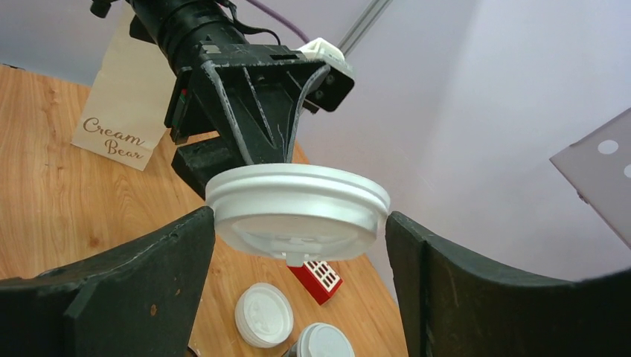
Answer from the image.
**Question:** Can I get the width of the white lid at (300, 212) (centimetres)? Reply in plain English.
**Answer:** Maybe 7.5 cm.

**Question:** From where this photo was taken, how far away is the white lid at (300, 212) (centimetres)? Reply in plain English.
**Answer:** Roughly 12.4 cm.

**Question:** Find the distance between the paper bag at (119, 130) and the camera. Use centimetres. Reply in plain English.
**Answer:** I'd estimate 48.8 cm.

